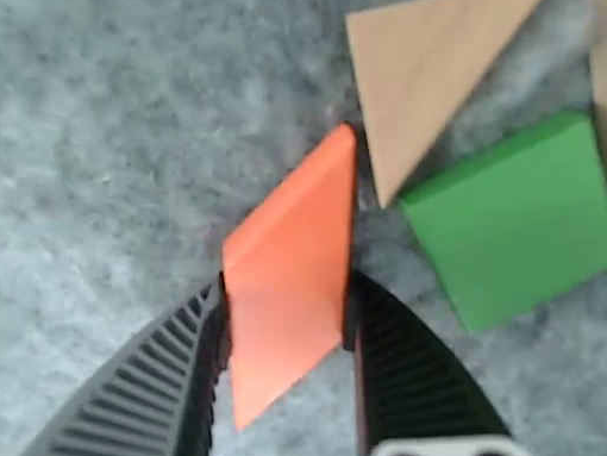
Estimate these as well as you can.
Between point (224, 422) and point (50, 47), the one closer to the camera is point (50, 47).
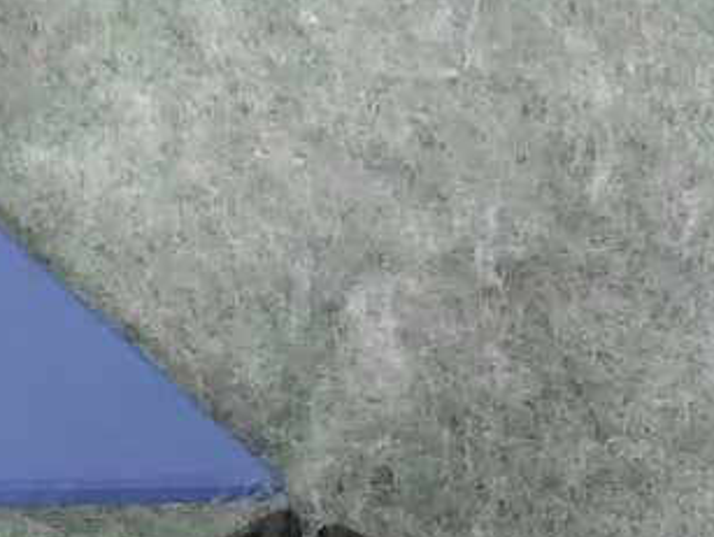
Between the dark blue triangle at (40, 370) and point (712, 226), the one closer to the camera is the dark blue triangle at (40, 370).
